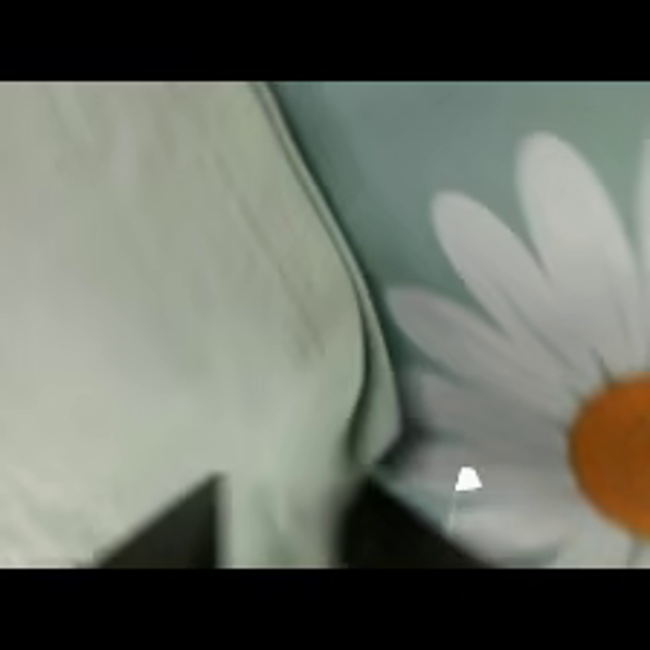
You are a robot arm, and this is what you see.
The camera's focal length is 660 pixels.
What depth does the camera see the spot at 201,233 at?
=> 154 millimetres
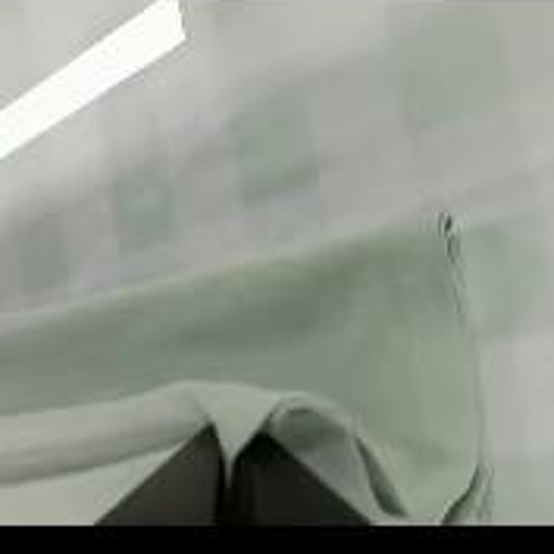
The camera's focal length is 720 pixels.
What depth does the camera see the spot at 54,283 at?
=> 378 millimetres
